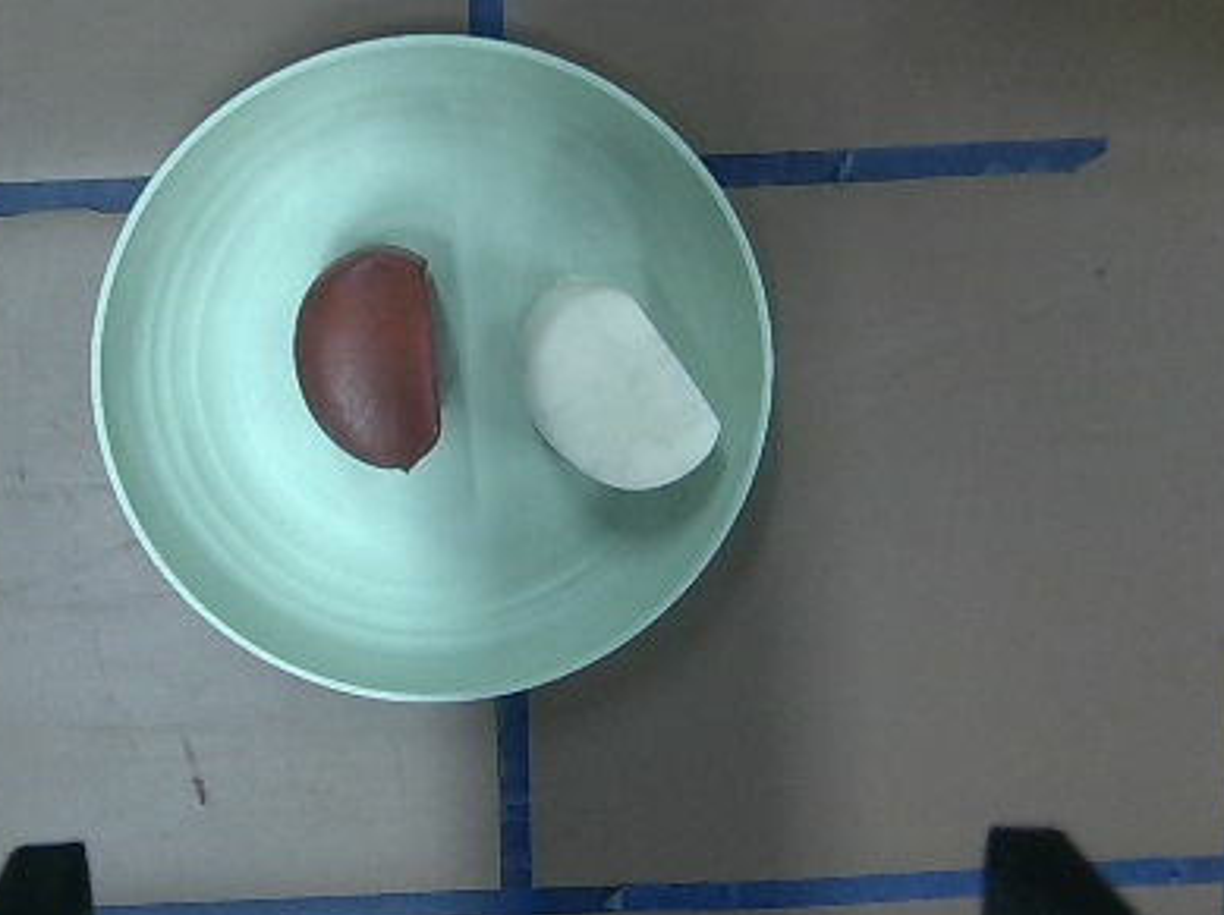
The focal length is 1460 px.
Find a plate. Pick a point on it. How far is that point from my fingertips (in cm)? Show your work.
Where the fingertips would meet: at (527, 877), depth ≈ 16.0 cm
Plate: at (486, 570), depth ≈ 45.8 cm
Ahead = object depth - fingertip depth = 45.8 - 16.0 = 29.8 cm
Right of the fingertips ≈ 1.0 cm
Down from the fingertips ≈ 1.0 cm
Straight-line distance = √(ahead² + right² + down²) = √(29.8² + 1.0² + 1.0²) = 29.8 cm
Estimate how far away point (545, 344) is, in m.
0.419
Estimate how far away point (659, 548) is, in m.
0.446
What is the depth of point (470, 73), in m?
0.418
